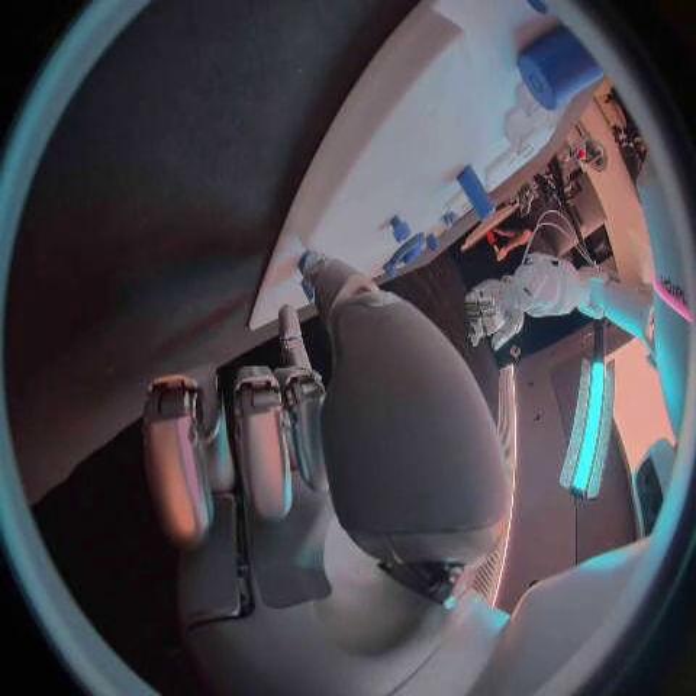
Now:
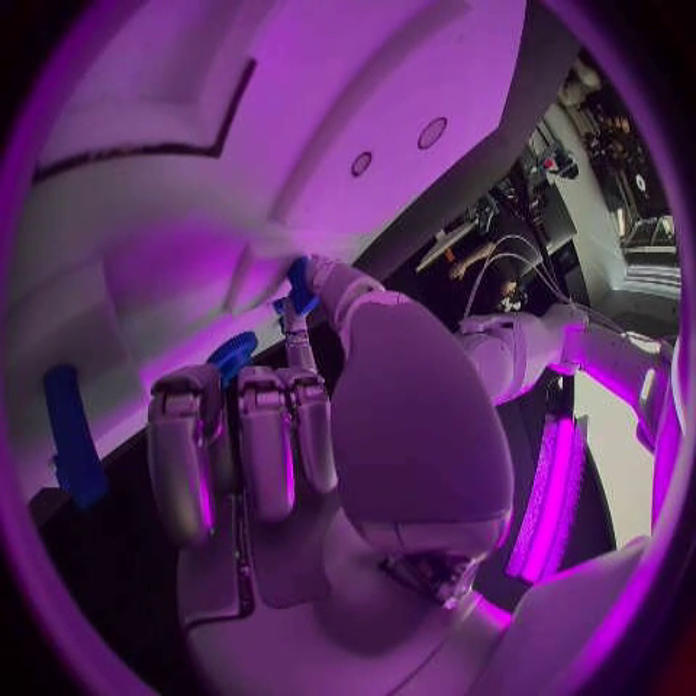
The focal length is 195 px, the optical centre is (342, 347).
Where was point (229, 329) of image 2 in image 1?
[427, 223]
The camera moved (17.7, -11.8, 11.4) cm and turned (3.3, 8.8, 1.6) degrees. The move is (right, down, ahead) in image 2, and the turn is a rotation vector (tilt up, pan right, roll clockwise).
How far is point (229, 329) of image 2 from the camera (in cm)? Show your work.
Same point in image 1: (427, 223)
Lens distortion: too large to triangulate
Depth by eye ≈ 15.2 cm
